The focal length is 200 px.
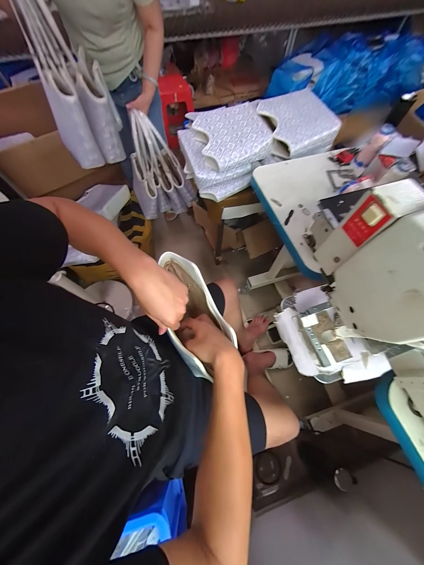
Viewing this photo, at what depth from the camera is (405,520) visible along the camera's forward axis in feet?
1.983

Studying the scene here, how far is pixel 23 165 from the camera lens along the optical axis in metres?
1.163

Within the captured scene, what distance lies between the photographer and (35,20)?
55.3 centimetres

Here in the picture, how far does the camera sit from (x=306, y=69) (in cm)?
181.6

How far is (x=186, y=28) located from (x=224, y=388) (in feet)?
8.161

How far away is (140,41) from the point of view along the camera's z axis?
814mm

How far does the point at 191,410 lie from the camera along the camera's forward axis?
0.525 metres

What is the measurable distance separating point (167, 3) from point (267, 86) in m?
1.020

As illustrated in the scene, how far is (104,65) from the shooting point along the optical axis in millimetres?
823

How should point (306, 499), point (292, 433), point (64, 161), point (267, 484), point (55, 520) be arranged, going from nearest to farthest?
point (55, 520), point (292, 433), point (306, 499), point (267, 484), point (64, 161)

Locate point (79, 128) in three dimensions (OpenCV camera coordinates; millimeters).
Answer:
(-476, -554, 706)

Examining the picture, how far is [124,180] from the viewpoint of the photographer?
135.7cm

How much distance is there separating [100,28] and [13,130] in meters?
1.361

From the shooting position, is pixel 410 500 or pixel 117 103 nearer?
pixel 410 500

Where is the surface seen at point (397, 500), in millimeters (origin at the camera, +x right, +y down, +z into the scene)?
(629, 743, 669)

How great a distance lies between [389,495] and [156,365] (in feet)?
3.272

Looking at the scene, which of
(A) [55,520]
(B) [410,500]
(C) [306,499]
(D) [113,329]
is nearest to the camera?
(A) [55,520]

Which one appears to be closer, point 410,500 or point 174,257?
point 174,257

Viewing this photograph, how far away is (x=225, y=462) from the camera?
0.857ft

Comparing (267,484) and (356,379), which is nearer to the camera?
(356,379)

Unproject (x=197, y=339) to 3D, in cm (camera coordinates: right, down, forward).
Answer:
(-2.7, 10.6, 36.4)

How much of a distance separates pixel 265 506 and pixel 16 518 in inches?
43.63

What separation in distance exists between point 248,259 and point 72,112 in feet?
3.662
